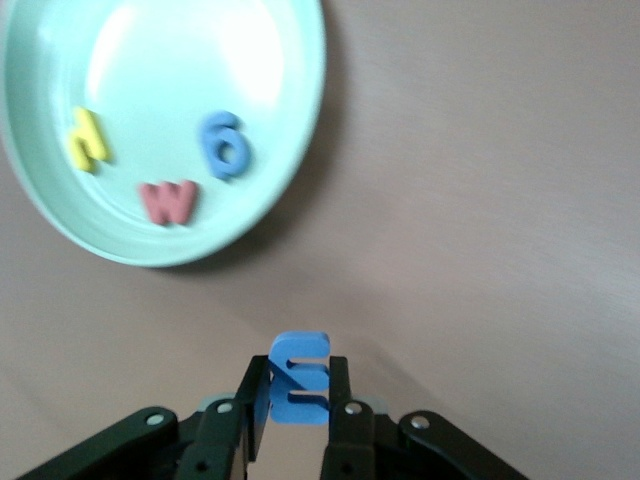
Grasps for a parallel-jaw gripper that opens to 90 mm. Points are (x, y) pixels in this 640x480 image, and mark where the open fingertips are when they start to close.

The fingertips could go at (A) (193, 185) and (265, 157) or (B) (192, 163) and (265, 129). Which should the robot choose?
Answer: B

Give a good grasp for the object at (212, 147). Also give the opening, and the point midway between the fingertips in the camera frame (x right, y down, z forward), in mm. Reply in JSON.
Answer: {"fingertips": [[193, 163], [263, 128]], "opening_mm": 46, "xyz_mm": [-52, -53, 210]}

